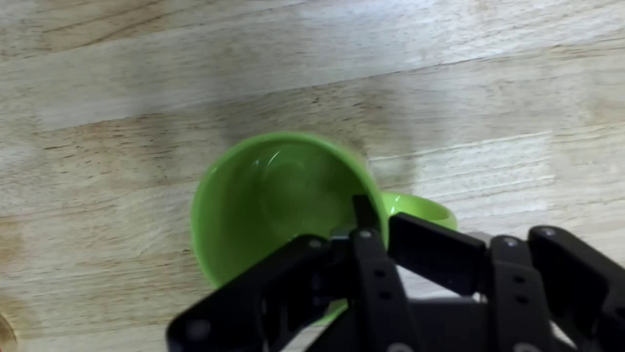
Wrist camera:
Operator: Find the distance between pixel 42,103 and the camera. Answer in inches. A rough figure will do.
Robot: 10 in from the camera.
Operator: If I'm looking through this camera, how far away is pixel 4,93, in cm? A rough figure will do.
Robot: About 25 cm.
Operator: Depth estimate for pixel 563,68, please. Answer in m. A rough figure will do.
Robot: Looks like 0.22 m.
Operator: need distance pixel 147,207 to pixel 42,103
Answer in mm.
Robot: The distance is about 102 mm.
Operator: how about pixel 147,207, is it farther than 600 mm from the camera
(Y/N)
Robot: N
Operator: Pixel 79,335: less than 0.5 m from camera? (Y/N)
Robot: Y
